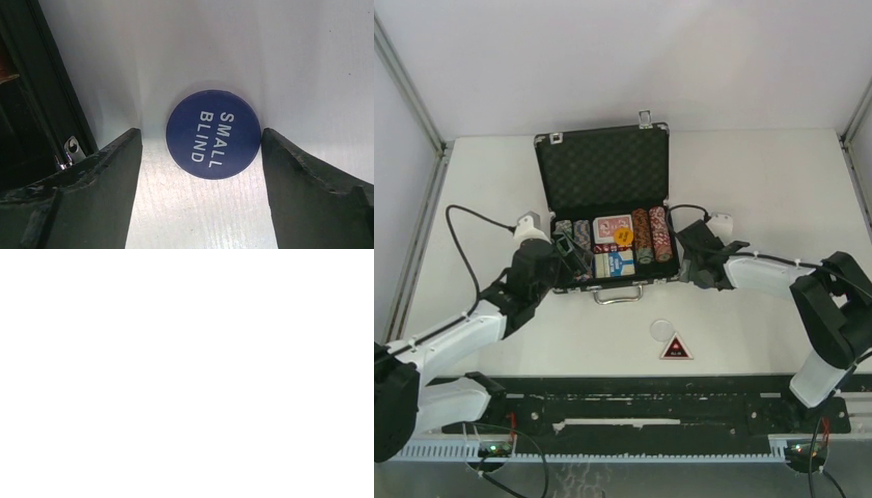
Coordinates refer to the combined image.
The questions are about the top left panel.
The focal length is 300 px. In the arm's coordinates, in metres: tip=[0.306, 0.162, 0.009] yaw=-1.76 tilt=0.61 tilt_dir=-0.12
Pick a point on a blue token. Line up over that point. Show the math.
Blue token: pixel (214, 134)
Spot straight below the gripper: (201, 133)
Gap right in the picture ≈ 0.007 m
Gap up in the picture ≈ 0.000 m
Picture right, in the arm's axes = (cos(yaw), sin(yaw)) = (cos(-1.76), sin(-1.76)) = (-0.188, -0.982)
Picture up, in the arm's axes = (-sin(yaw), cos(yaw)) = (0.982, -0.188)
Move = gap right · picture right + gap up · picture up = 0.007 · (-0.188, -0.982) + 0.000 · (0.982, -0.188) = (-0.001, -0.007) m
New position = tip + move = (0.306, 0.162) + (-0.001, -0.007) = (0.305, 0.155) m
Length of the move = √((-0.001)² + (-0.007)²) = 0.007 m
Already lined up (within 0.02 m)? 0.007 < 0.02, so yes
